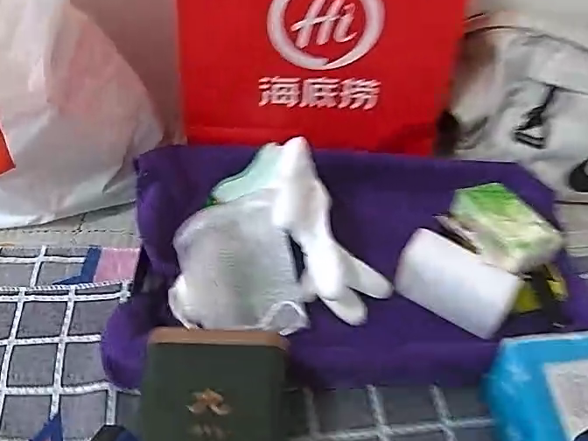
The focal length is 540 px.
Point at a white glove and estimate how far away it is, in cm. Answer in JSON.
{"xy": [321, 234], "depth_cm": 35.2}
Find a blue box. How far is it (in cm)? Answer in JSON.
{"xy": [535, 432], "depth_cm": 28.8}
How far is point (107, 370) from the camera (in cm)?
31.3
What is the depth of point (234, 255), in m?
0.374
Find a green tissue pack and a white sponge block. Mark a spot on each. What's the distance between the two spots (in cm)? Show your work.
Green tissue pack: at (505, 221), depth: about 39.0 cm
White sponge block: at (457, 283), depth: about 36.8 cm
Difference across the image: about 6.2 cm
Depth difference = 39.0 - 36.8 = 2.2 cm
Straight-line distance = sqrt(difference across the image^2 + depth difference^2) = sqrt(6.2^2 + 2.2^2) = 6.6 cm
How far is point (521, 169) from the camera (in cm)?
48.6
